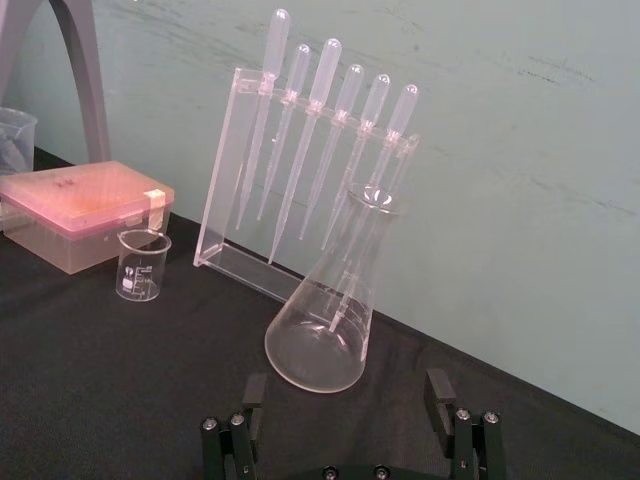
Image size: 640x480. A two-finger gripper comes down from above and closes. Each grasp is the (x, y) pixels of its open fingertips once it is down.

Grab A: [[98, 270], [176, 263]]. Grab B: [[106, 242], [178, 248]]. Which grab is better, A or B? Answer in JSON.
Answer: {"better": "A", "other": "misses"}

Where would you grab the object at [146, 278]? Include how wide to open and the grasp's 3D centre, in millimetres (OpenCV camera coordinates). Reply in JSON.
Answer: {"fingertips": [[99, 266], [178, 273]], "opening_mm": 61, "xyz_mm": [-153, 20, 327]}

